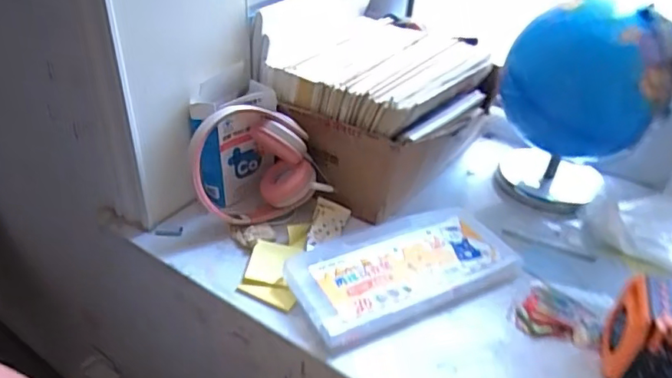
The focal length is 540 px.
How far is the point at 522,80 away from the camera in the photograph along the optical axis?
80.7 centimetres

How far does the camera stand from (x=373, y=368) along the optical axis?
0.585m

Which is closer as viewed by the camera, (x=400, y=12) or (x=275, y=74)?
(x=275, y=74)

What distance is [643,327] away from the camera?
1.798 ft

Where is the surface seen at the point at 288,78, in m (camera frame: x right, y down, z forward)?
(-0.069, -0.153, 0.762)

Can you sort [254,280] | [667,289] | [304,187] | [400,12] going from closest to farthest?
[667,289] → [254,280] → [304,187] → [400,12]

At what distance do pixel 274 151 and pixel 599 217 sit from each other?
457 mm

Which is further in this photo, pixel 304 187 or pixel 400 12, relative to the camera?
pixel 400 12

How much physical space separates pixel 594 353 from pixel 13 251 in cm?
123.3

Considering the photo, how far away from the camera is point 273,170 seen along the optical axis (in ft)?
2.572

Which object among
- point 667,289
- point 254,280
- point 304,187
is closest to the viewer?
point 667,289

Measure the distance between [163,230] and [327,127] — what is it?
27.5 centimetres

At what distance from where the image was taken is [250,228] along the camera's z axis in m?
0.740

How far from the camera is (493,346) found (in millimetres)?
628

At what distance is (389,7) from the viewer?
3.249 feet

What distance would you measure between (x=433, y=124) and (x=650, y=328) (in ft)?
1.142

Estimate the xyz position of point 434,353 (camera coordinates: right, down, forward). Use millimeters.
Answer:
(108, 184, 609)

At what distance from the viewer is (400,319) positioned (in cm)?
63.4

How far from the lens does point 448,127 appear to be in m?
0.745

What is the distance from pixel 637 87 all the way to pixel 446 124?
222 mm

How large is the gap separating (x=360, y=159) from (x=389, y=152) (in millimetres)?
44

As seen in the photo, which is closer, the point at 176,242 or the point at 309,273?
the point at 309,273

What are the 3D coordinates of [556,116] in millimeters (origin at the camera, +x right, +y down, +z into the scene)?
(296, -97, 780)
